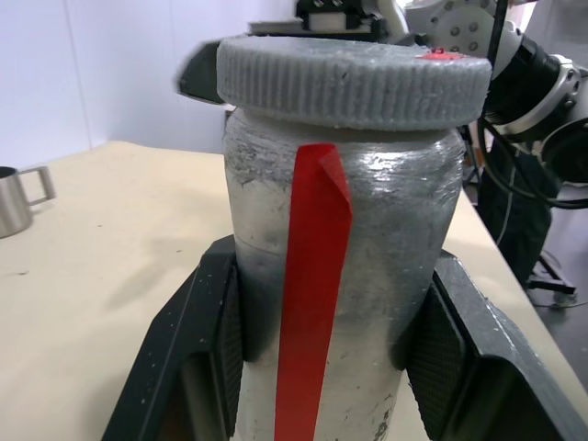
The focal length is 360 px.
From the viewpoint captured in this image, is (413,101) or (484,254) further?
(484,254)

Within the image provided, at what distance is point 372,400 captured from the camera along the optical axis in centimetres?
7.8

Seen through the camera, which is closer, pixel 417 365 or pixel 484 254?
pixel 417 365

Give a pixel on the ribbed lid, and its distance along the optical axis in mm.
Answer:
(354, 77), 54 mm

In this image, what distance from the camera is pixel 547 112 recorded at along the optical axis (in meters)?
0.268

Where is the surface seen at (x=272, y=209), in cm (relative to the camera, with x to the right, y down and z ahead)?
(-0.4, -0.2, 6.2)

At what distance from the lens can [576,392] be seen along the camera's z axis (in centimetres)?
24.6

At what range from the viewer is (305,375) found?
7.1 centimetres

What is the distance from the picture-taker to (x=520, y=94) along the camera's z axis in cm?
26.5

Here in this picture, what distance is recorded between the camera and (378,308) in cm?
6.5

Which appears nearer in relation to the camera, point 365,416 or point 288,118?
point 288,118

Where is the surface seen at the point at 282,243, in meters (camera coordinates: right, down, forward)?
(-0.002, 0.004, 0.062)

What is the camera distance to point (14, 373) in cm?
25.3

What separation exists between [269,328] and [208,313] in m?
0.014

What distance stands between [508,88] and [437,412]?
0.272 meters

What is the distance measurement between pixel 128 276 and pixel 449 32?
1.145 feet

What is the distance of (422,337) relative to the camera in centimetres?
7.4

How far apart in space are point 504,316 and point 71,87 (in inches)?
32.99
